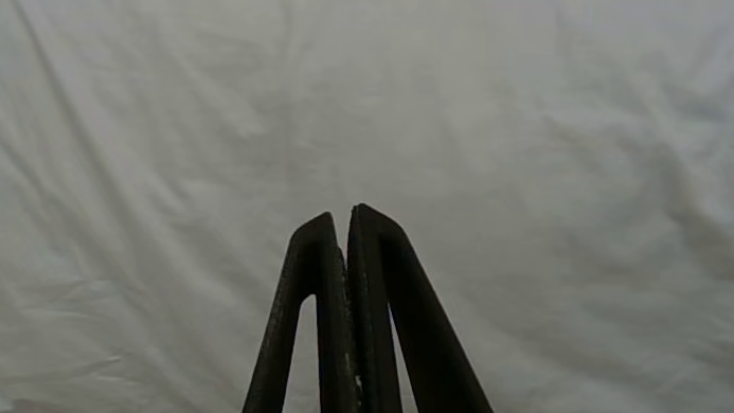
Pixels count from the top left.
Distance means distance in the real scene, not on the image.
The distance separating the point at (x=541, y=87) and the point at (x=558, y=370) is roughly 20.2 cm.
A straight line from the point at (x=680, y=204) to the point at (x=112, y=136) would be 37.9 cm long.
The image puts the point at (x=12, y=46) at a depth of 45.9 cm.
